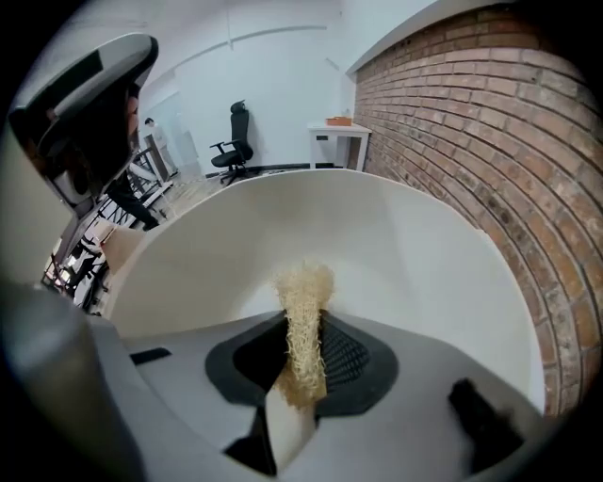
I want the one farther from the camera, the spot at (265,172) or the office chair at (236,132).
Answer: the spot at (265,172)
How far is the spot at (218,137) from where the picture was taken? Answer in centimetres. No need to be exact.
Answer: 187 centimetres
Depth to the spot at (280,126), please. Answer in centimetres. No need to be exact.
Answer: 181 centimetres
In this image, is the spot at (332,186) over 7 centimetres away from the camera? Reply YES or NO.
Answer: YES
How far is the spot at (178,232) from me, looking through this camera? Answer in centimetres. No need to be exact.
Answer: 10 centimetres
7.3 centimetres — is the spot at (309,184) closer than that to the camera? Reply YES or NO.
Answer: NO
